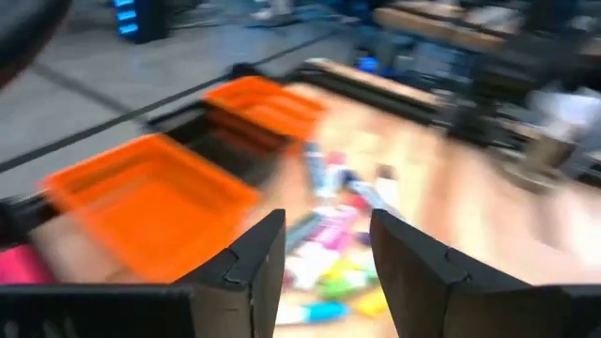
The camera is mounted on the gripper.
Query: Under 0.2 m from the camera, the spot at pixel (139,174)?
Result: no
Query: For the spot at pixel (478,14) and the spot at pixel (102,215), how much farther from the camera is the first?
Result: 1.353 m
Query: Is the spot at pixel (251,91) more distant from the camera than 1 m?
Result: no
Query: how far away is the spot at pixel (577,217) from the camera in this shot
Result: 0.431 m
Query: How far away does the spot at pixel (157,96) sit from the point where this was shot?
Result: 2.263 m
Query: Give me the range from the camera to the spot at pixel (283,70).
Result: 2.997 m
Query: What's the straight distance from the spot at pixel (283,70) over to the spot at pixel (157,96)?
Result: 1.235 m
